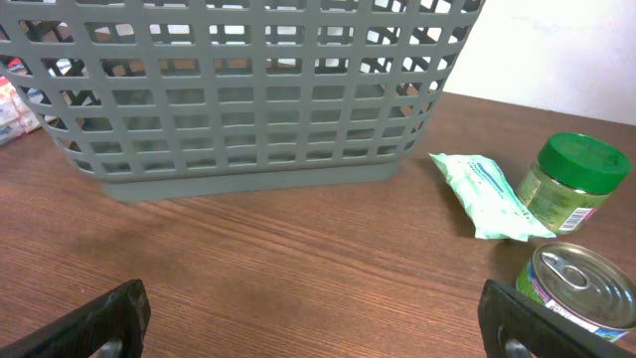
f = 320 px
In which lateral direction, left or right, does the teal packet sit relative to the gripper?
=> right
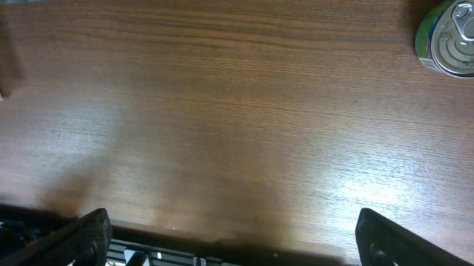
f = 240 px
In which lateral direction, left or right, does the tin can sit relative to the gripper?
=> right
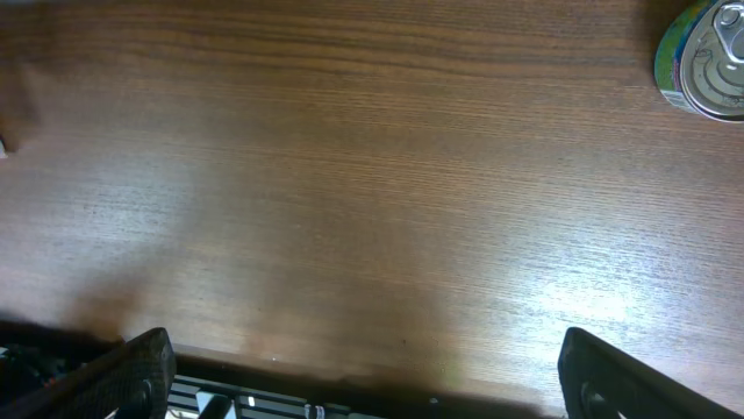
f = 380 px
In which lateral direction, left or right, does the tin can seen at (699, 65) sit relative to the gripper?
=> right
